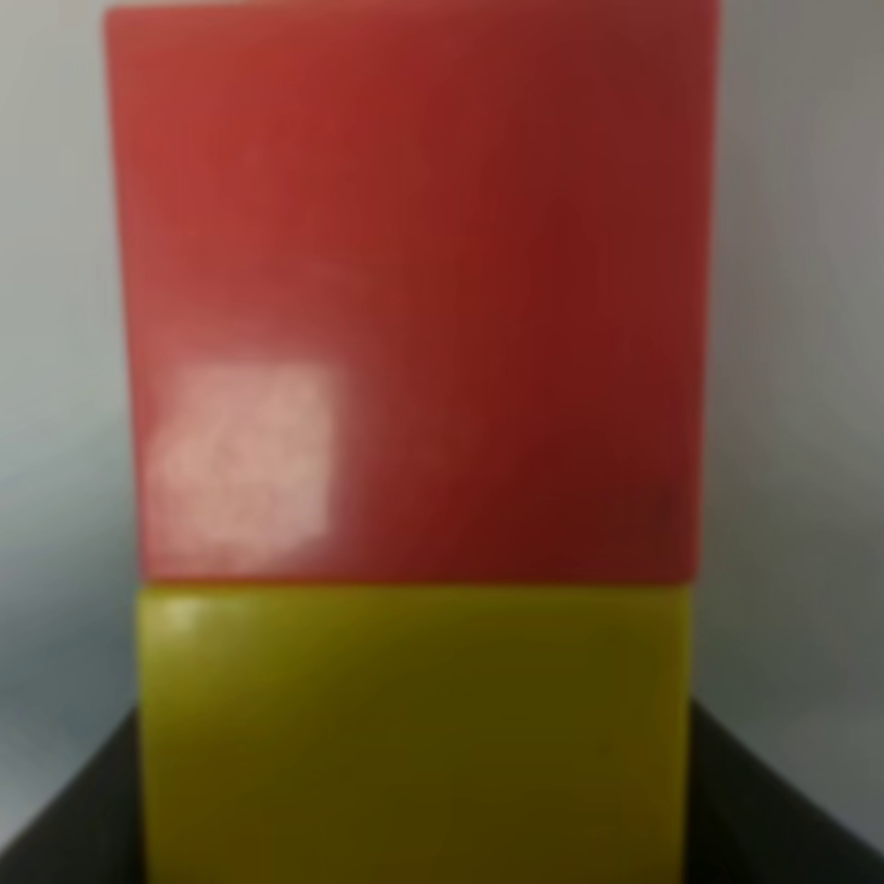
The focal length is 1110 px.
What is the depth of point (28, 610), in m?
0.126
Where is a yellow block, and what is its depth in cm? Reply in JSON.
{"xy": [409, 737], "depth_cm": 9.2}
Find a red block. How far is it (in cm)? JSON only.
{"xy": [409, 277], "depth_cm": 8.7}
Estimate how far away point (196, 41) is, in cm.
8.5
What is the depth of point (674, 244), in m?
0.086
